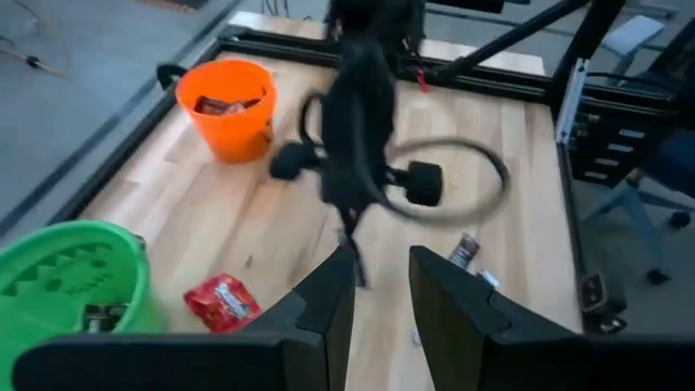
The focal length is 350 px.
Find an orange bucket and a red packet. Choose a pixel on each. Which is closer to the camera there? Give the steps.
Orange bucket: pixel (230, 80), depth ≈ 60.3 cm
Red packet: pixel (220, 300), depth ≈ 44.2 cm
Depths: 44.2 < 60.3
Closer: red packet
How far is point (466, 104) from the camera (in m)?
0.71
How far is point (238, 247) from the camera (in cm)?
50.1
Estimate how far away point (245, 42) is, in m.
0.80
